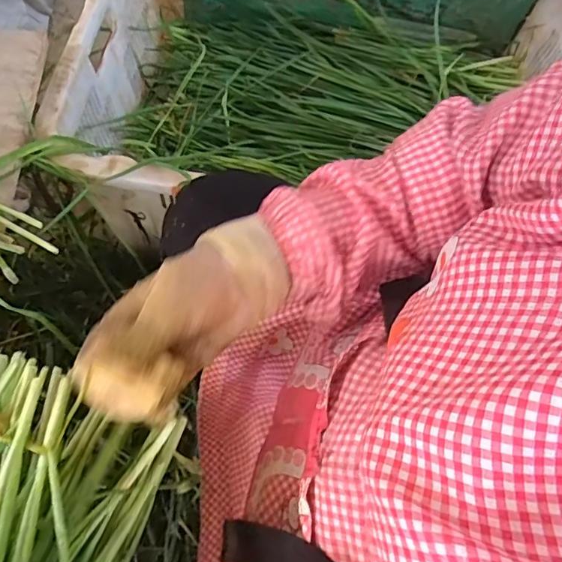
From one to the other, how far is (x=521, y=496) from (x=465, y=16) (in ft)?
2.616

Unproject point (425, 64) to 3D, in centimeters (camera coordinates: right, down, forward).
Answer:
(22.6, -34.0, 78.7)

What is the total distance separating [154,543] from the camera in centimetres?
63.0

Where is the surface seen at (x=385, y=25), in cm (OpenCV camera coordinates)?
(16.9, -41.3, 80.7)

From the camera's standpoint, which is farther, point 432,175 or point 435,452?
point 432,175

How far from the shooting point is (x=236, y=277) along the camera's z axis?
0.304 m

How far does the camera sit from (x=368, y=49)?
2.631 ft

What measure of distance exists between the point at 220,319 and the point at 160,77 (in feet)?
2.036

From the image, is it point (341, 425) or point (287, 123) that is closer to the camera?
point (341, 425)

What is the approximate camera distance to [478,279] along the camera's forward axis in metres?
0.239

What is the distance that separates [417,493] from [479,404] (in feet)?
0.135

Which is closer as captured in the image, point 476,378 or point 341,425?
point 476,378

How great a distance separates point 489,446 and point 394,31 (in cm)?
78.3

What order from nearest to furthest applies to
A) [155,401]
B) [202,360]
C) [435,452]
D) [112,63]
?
[435,452], [155,401], [202,360], [112,63]

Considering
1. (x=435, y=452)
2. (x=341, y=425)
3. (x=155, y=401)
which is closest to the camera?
(x=435, y=452)

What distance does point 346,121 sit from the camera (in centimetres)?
73.4

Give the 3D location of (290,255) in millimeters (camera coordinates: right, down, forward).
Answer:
(6, -17, 326)

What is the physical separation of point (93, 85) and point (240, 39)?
0.281 metres

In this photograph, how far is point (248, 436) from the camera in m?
0.547

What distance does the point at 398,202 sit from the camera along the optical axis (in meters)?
0.333

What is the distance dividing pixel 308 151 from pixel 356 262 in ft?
1.327

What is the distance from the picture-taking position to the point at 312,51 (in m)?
0.805

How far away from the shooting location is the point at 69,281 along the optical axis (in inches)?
29.84
